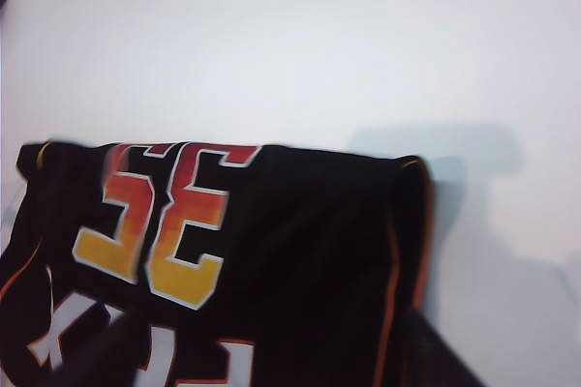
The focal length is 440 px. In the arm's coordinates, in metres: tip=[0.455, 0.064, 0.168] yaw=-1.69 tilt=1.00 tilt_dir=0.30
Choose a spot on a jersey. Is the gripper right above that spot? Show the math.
Jersey: at (263, 266)
Going straight down, the gripper lands at: (458, 316)
Gap right in the picture ~ -0.095 m
Gap up in the picture ~ 0.023 m
Picture right, in the arm's axes = (cos(yaw), sin(yaw)) = (cos(-1.69), sin(-1.69)) = (-0.119, -0.993)
Picture up, in the arm's axes = (-sin(yaw), cos(yaw)) = (0.993, -0.119)
Move = gap right * picture right + gap up * picture up = -0.095 * (-0.119, -0.993) + 0.023 * (0.993, -0.119) = (0.034, 0.092) m
New position = tip + move = (0.455, 0.064) + (0.034, 0.092) = (0.489, 0.156) m
Distance to move = sqrt(0.034**2 + 0.092**2) = 0.098 m
Lined up (within 0.02 m)? 0.098 >= 0.02, so no
